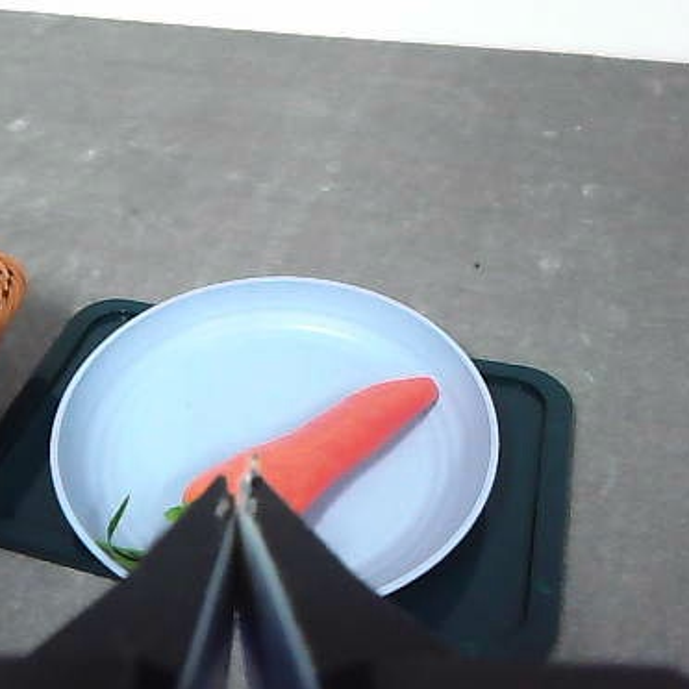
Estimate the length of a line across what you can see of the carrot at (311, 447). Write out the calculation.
Real size ≈ 2.9 cm
Edges: (300, 426), (332, 487)
Apparent size = √((332 - 300)² + (487 - 426)²) = 69 px
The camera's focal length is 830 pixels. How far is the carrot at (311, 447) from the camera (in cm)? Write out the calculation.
Depth = focal length · real size / apparent size = 830 · 2.9 / 69 = 34.9 cm
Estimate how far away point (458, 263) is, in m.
0.49
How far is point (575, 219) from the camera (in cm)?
51.4
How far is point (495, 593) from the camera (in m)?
0.33
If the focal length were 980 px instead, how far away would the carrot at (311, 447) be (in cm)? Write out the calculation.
Depth = focal length · real size / apparent size = 980 · 2.9 / 69 = 41.2 cm
